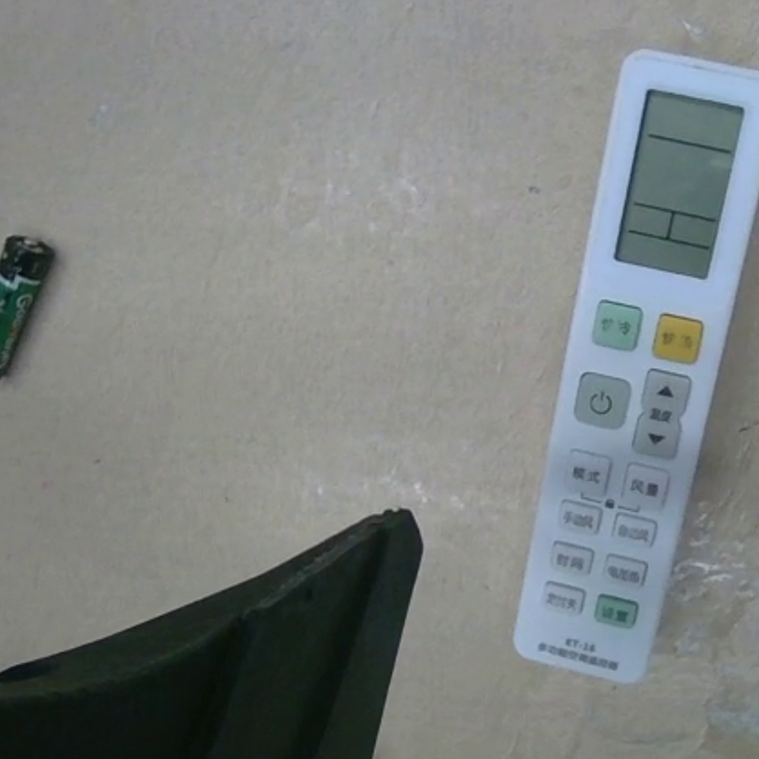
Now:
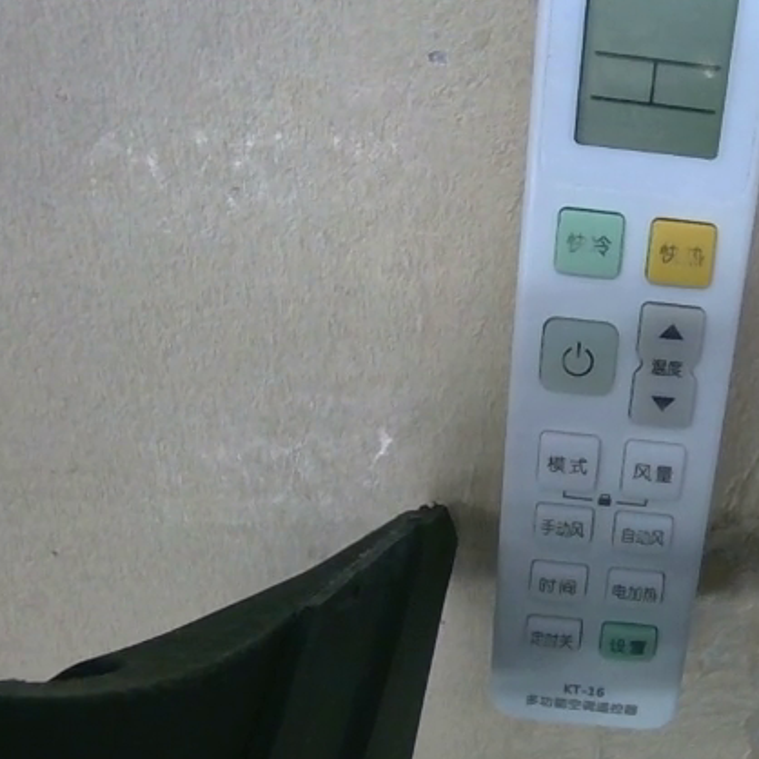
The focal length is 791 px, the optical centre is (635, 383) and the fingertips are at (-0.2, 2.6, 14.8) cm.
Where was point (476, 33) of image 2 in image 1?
[562, 177]
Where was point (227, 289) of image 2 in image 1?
[374, 328]
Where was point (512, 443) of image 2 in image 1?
[551, 455]
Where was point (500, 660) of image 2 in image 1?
[524, 612]
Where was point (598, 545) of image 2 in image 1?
[601, 536]
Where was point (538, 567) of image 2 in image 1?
[558, 546]
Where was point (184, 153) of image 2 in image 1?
[361, 236]
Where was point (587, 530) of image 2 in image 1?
[595, 523]
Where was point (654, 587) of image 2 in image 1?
[638, 572]
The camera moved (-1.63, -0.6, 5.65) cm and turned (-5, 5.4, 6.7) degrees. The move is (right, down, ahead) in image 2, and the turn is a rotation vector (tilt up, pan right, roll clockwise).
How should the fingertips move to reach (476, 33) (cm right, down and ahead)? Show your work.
In image 1: (562, 177)
Lens distortion: small
Corrected for the turn = (562, 177) rotated by (5, -5.4, -6.7) degrees = (454, 113)
Shift in y = 113 − 33 = 80 px
Pixels from centre = 113 − 383 = -270 px
Depth = (focal length × move down − pixels from centre × move ahead) ÷ shift = (791 × (-0.6) − (-270) × 5.65) ÷ 80 = (-474.6 − (-1525.5)) ÷ 80 = 1050.9 ÷ 80 = 13.1 cm
Right of the camera = (x − centre x) × depth ÷ focal length = (476 − 635) × 13.1 ÷ 791 = -2.6 cm
Down from the camera = (y − centre y) × depth ÷ focal length = (33 − 383) × 13.1 ÷ 791 = -5.8 cm
Offset = (right, down, depth) − fingertips = (-2.6, -5.8, 13.1) − (-0.2, 2.6, 14.8) = (-2.4, -8.4, -1.7) cm
Between the fingers? no
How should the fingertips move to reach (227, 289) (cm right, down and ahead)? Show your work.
In image 1: (374, 328)
Lens distortion: small
Corrected for the turn = (374, 328) rotated by (5, -5.4, -6.7) degrees = (277, 292)
Shift in x = 277 − 227 = 50 px
Pixels from centre = 277 − 635 = -358 px
Depth = (focal length × move right − pixels from centre × move ahead) ÷ shift = (791 × (-1.63) − (-358) × 5.65) ÷ 50 = (-1289.33 − (-2022.7)) ÷ 50 = 733.37 ÷ 50 = 14.7 cm
Right of the camera = (x − centre x) × depth ÷ focal length = (227 − 635) × 14.7 ÷ 791 = -7.6 cm
Down from the camera = (y − centre y) × depth ÷ focal length = (289 − 383) × 14.7 ÷ 791 = -1.7 cm
Offset = (right, down, depth) − fingertips = (-7.6, -1.7, 14.7) − (-0.2, 2.6, 14.8) = (-7.4, -4.3, -0.1) cm
Between the fingers? no
